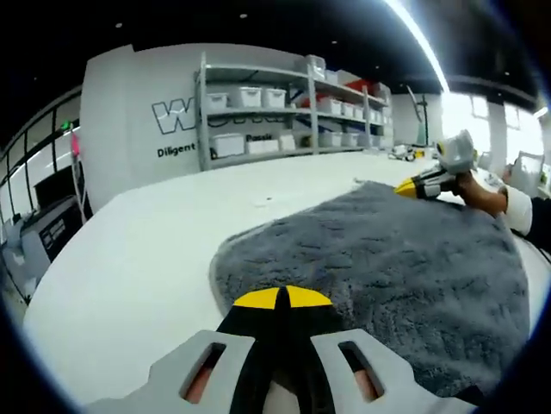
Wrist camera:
1. Please report the distance between the lens and point 210,323.
(1) 4.3 inches (2) 8.4 inches
1
2. Estimate the distance from the camera to point 160,138.
(1) 75.1 inches (2) 163.8 inches
1
3. Could you estimate how far point 269,94 is from the camera?
(1) 140.2 inches (2) 75.0 inches
2
4. Could you tell me how far apart point 390,81 and point 212,198 really are?
(1) 223.3 inches (2) 432.7 inches
1
5. How far apart are point 160,138 and point 144,231 in real space, point to point?
(1) 55.6 inches (2) 91.0 inches
2
6. How do point 144,231 and point 341,323 compare, which is closer to the camera?
(1) point 144,231 (2) point 341,323
2
